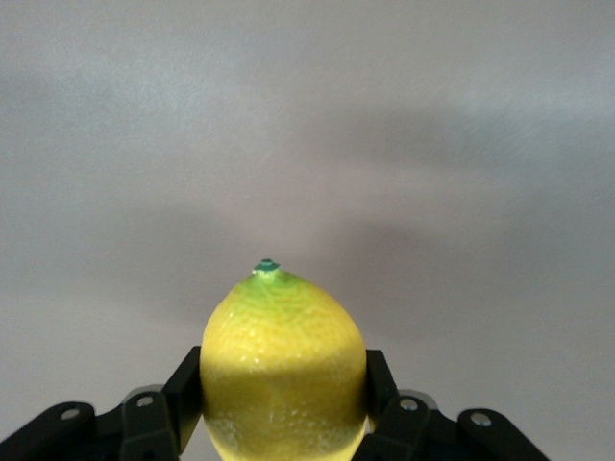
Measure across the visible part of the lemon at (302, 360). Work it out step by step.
True size ≈ 6.0 cm
Opposite edges: (200, 360), (365, 360)
Apparent size = 365 − 200 = 165 px
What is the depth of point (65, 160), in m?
0.230
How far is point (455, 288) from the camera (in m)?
0.247
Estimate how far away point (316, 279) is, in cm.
24.8
